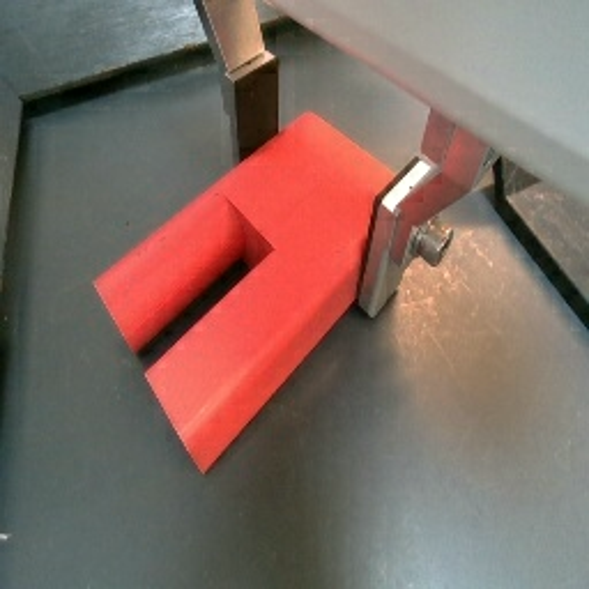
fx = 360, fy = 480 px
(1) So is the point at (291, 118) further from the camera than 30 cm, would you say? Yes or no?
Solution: No.
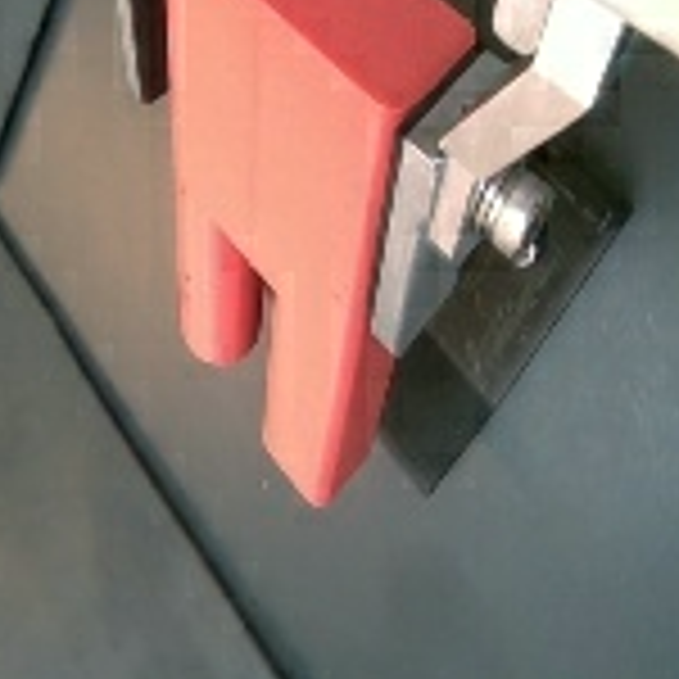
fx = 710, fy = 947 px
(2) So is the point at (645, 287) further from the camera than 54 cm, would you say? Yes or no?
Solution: No.
